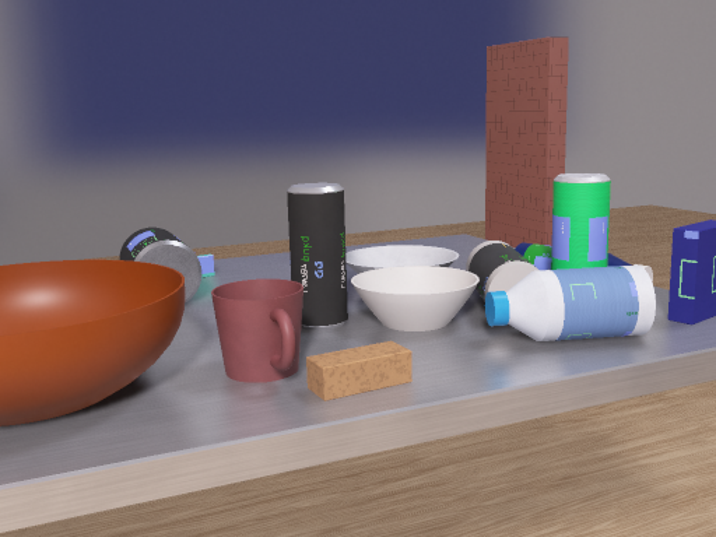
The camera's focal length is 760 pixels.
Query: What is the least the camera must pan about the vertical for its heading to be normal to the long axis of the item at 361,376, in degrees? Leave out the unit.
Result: 28
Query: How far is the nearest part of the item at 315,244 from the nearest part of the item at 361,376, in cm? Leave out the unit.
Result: 13
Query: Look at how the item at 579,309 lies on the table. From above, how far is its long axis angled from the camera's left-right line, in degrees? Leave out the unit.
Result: 7
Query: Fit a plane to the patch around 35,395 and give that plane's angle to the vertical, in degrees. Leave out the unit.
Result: 36
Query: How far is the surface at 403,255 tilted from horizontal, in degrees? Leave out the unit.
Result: 44
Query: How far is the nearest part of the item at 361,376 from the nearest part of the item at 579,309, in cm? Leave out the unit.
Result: 10
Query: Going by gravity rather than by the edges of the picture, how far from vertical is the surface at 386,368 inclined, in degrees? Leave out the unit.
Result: 0
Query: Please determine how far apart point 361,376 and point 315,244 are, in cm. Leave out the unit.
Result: 18
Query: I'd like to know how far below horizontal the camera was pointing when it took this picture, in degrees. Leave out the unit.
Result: 12
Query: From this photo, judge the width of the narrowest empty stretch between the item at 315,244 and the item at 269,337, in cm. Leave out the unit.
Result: 7
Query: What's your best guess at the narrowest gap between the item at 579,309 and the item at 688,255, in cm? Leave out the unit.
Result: 5
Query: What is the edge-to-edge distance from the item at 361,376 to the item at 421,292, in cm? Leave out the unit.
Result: 8
